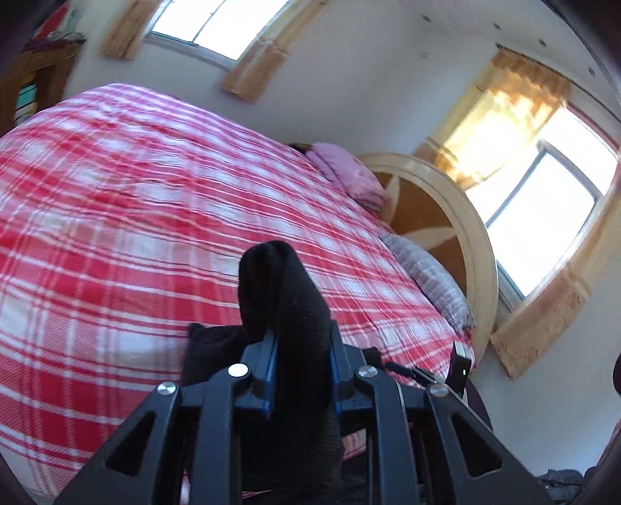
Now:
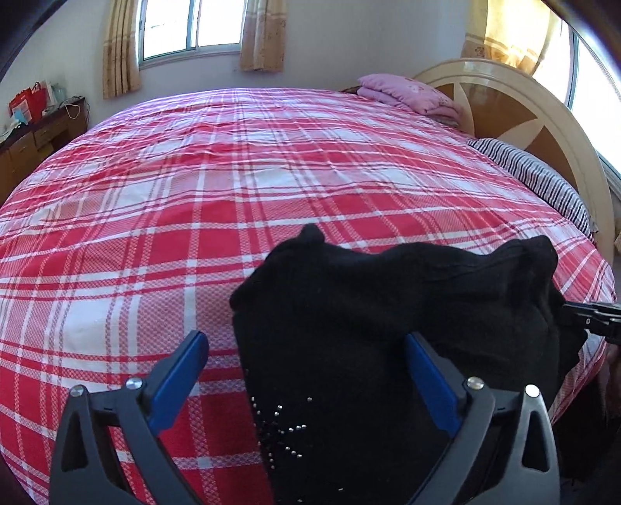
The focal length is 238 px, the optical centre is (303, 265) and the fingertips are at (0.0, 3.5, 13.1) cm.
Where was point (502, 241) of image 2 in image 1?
[362, 334]
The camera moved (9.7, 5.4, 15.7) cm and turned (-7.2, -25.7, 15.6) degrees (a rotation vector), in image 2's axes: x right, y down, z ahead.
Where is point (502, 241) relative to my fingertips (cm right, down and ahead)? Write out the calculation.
In image 1: (362, 334)
Lens distortion: too large to triangulate
Estimated depth ~ 21.3 cm
Right of the camera ~ 24.2 cm
Down from the camera ~ -2.8 cm
Offset = (right, down, depth) - fingertips = (24.2, -2.8, 21.3) - (0.0, 3.5, 13.1) = (24.2, -6.3, 8.2) cm
Would closing now pinch that exact spot? no
